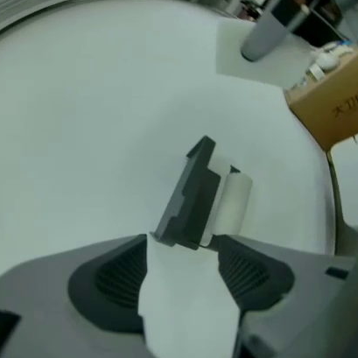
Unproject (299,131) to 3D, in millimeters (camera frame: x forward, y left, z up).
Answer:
(513, -638, 245)

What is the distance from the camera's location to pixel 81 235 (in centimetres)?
18.6

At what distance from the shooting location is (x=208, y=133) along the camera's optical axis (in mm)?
316

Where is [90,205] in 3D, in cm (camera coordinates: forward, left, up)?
(20.3, 15.0, -4.7)

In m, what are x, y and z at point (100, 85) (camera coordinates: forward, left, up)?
(0.261, 0.202, 0.230)

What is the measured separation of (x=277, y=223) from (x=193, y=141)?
1.077ft

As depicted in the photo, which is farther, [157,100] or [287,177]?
[287,177]

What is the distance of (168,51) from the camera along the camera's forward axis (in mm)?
374

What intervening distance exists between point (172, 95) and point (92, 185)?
0.964ft

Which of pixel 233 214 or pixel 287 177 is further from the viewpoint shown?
pixel 287 177

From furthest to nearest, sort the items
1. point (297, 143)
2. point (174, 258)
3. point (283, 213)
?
point (297, 143) → point (283, 213) → point (174, 258)

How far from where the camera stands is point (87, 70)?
260mm

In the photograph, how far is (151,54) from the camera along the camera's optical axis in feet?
1.126

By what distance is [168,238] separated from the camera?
0.507 feet

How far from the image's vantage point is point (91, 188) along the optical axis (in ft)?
0.689

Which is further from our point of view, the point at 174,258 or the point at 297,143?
the point at 297,143

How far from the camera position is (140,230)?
0.218 metres

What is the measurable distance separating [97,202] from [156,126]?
195 millimetres

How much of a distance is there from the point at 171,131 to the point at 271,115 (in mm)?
478

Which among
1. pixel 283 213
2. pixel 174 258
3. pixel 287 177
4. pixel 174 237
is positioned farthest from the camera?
pixel 287 177

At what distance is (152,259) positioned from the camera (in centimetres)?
21.0

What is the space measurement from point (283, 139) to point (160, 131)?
1.630 feet

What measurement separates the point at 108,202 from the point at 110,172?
0.055 m
